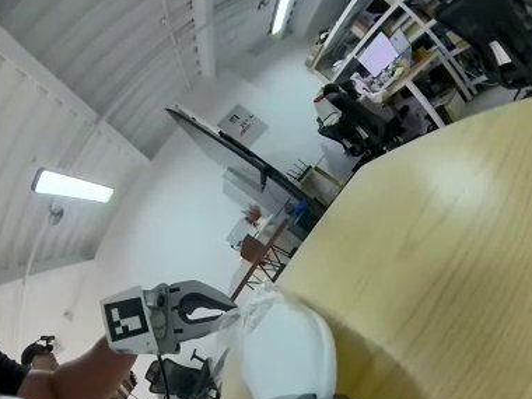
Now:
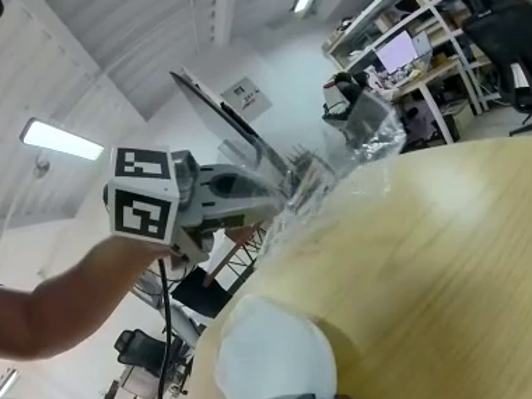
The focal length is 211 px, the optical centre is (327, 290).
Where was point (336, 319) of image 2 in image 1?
[355, 313]
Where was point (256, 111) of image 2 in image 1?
[254, 135]
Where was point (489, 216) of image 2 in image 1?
[495, 180]
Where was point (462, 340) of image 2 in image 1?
[491, 306]
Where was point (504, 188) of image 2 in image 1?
[505, 151]
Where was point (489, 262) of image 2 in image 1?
[504, 223]
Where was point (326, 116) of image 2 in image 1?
[322, 129]
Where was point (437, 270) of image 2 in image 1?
[452, 243]
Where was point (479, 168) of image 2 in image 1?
[476, 140]
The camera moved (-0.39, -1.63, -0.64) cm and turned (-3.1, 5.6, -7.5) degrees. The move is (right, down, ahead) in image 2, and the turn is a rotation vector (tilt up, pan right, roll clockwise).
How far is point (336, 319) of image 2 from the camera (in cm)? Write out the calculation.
Match in image 1: (355, 313)
Lens distortion: small
With the camera's turn undone = (355, 313) rotated by (3.1, -5.6, 7.5) degrees = (332, 303)
Parallax in y = 303 - 319 = -16 px
Pixels from centre = 303 - 290 = 13 px
Depth = (focal length × move down - pixels from centre × move ahead) / parallax = (211 × (-1.63) - 13 × (-0.64)) / (-16) = (-343.93 - (-8.32)) / (-16) = -335.61 / (-16) = 21.0 cm
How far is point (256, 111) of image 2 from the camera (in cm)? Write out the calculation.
Match in image 1: (254, 135)
Lens distortion: too large to triangulate
Depth by eye ≈ 221.3 cm
